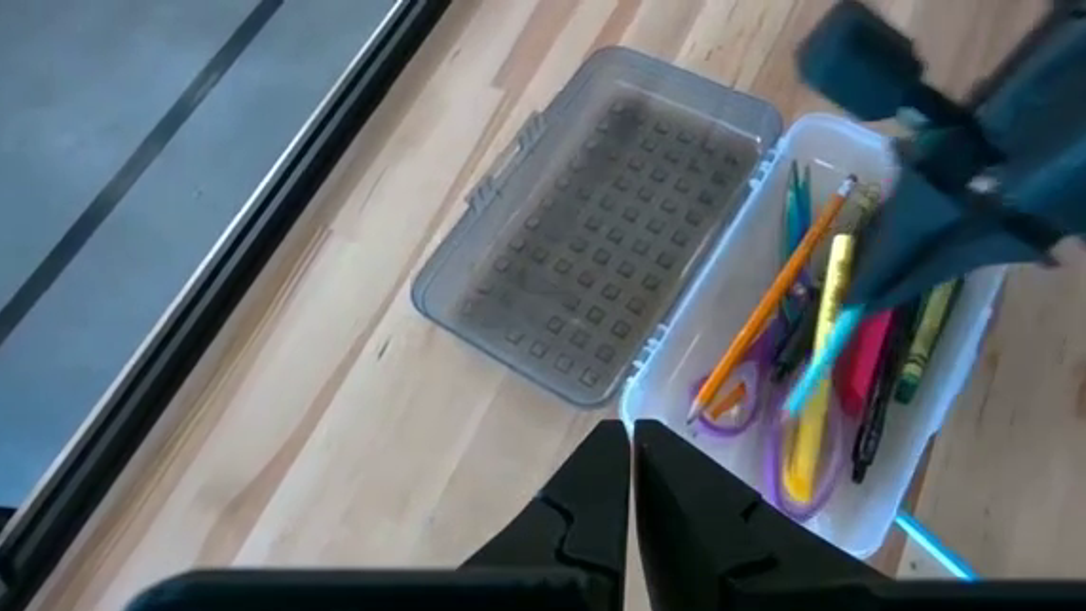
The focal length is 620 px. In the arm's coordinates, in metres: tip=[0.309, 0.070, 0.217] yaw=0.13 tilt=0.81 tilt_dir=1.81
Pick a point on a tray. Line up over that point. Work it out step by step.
Tray: pixel (900, 437)
Where the gripper would land: (654, 578)
Error right in the image ≈ 0.130 m
Error up in the image ≈ 0.067 m
Image right, in the arm's axes = (cos(yaw), sin(yaw)) = (cos(0.13), sin(0.13)) = (0.992, 0.130)
Image up, in the arm's axes = (-sin(yaw), cos(yaw)) = (-0.130, 0.992)
Move = error right × image right + error up × image up = 0.130 × (0.992, 0.130) + 0.067 × (-0.130, 0.992) = (0.120, 0.083) m
Target = tip + move = (0.309, 0.070) + (0.120, 0.083) = (0.429, 0.153) m
Length of the move = √(0.120² + 0.083²) = 0.146 m
Lined up to begin with (within 0.02 m)? 0.146 ≥ 0.02, so no
